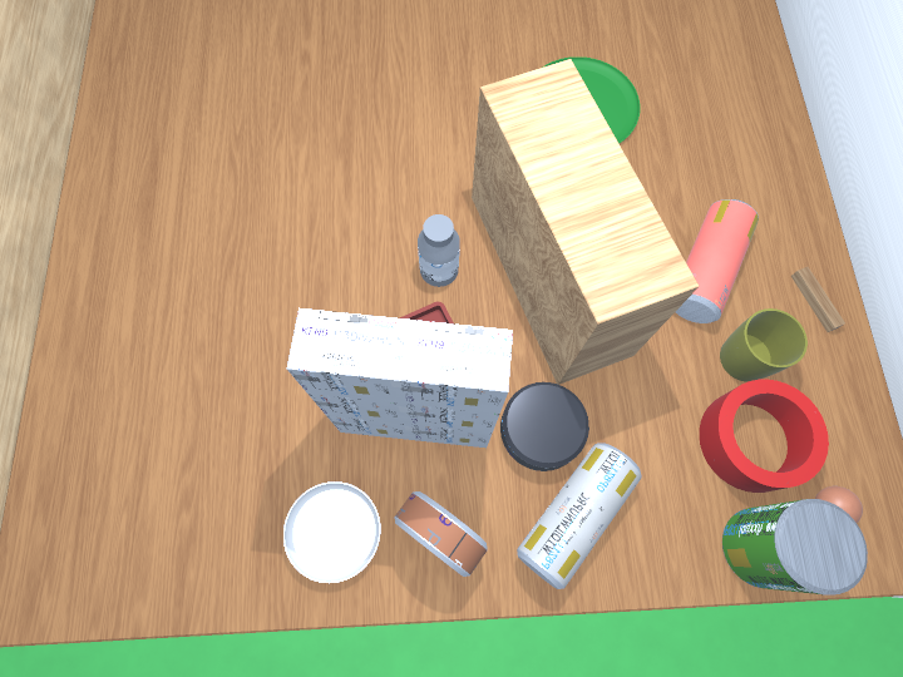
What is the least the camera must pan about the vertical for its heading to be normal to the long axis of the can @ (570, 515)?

roughly 51 degrees

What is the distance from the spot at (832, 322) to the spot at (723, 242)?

roughly 5.9 in

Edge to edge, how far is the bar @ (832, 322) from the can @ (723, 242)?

roughly 2.4 in

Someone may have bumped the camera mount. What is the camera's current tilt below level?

roughly 71 degrees

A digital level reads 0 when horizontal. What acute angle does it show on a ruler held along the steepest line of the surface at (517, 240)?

roughly 90 degrees

